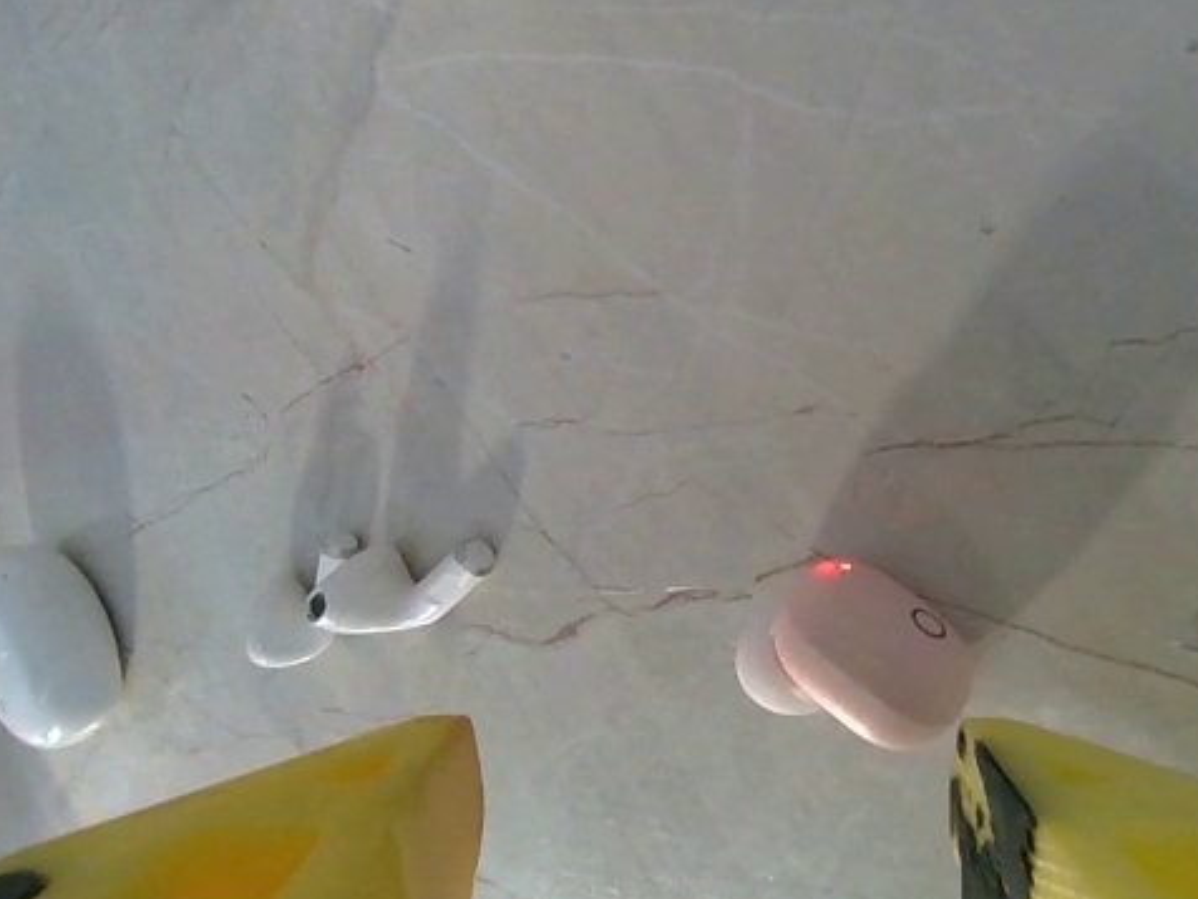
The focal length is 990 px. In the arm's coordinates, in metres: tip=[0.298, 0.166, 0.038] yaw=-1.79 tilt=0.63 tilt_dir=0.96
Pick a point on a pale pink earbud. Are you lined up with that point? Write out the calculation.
Pale pink earbud: pixel (854, 645)
Spot straight below the gripper: (795, 698)
Error right in the image ≈ 0.005 m
Error up in the image ≈ 0.006 m
Image right, in the arm's axes = (cos(yaw), sin(yaw)) = (cos(-1.79), sin(-1.79)) = (-0.217, -0.976)
Image up, in the arm's axes = (-sin(yaw), cos(yaw)) = (0.976, -0.217)
Move = error right × image right + error up × image up = 0.005 × (-0.217, -0.976) + 0.006 × (0.976, -0.217) = (0.005, -0.006) m
New position = tip + move = (0.298, 0.166) + (0.005, -0.006) = (0.303, 0.160) m
Distance to move = √(0.005² + (-0.006)²) = 0.008 m
Lined up (within 0.02 m)? 0.008 < 0.02, so yes
